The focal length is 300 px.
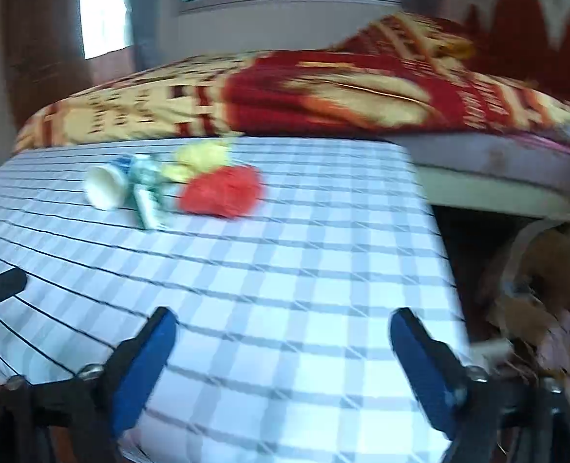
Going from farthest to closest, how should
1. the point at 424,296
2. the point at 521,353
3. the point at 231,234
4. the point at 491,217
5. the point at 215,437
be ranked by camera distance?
the point at 491,217 > the point at 521,353 > the point at 231,234 > the point at 424,296 > the point at 215,437

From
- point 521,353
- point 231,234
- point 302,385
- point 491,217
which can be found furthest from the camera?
point 491,217

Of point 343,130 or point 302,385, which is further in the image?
point 343,130

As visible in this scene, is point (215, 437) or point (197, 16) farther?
point (197, 16)

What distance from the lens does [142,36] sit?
1.64m

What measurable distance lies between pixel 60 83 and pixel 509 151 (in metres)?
2.98

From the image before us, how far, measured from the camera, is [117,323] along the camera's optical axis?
8.78 inches

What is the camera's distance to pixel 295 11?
1595 millimetres

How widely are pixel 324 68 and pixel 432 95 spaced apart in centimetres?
29.4

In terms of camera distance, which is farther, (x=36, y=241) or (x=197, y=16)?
(x=197, y=16)

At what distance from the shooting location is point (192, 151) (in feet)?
1.34

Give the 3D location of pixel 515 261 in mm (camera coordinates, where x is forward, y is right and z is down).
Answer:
(747, 742, 99)

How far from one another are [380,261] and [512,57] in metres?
1.35

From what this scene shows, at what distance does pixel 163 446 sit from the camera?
0.15 m

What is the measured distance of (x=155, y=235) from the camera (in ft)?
1.07

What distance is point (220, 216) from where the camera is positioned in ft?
1.14

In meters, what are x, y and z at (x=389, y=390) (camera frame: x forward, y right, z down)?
(0.168, 0.069, 0.104)

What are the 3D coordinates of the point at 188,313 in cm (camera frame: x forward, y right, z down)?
(23.3, -8.0, 6.8)

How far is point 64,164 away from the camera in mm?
558

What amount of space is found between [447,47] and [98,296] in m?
1.47

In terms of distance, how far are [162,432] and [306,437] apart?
0.09m

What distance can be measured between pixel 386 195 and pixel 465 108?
362 mm

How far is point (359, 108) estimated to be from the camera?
54.5cm
